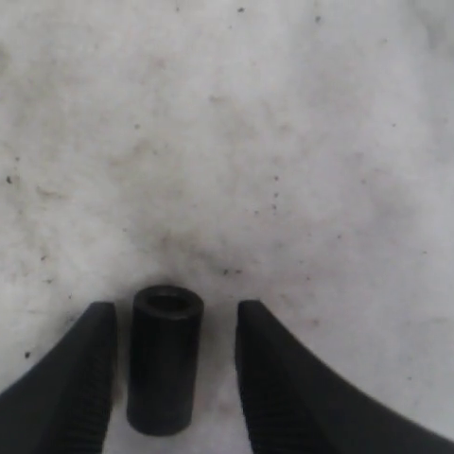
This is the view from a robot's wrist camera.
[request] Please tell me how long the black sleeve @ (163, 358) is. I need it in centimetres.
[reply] 3.8 cm.
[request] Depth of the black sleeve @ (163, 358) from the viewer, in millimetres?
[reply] 114 mm.
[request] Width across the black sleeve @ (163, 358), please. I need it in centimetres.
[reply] 1.7 cm.
